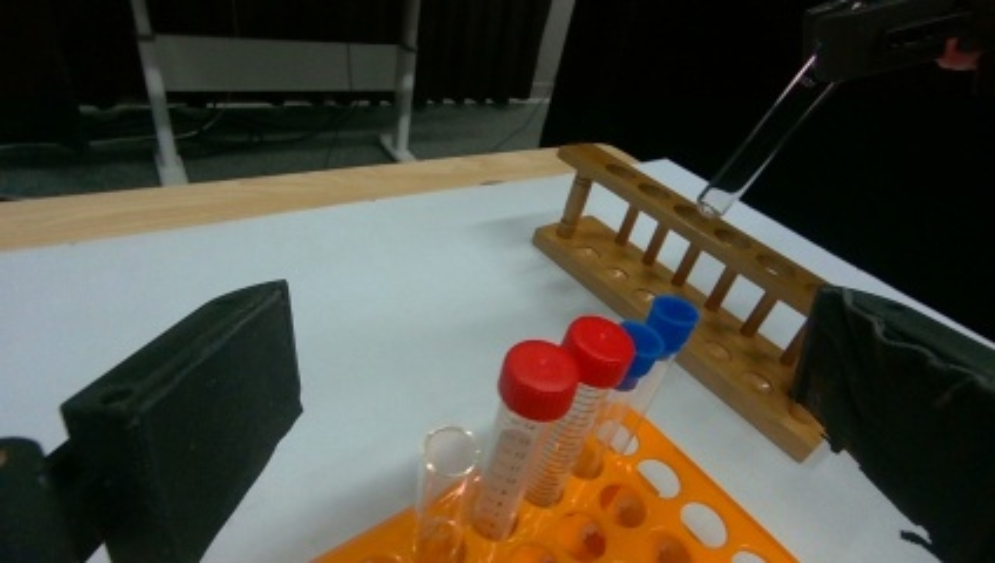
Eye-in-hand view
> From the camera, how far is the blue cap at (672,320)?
17.2 cm
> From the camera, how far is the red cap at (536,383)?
12.8 cm
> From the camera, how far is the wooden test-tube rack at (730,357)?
32.7 cm
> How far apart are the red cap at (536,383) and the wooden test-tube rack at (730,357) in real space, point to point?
24.5 cm
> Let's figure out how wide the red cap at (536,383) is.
1.8 cm
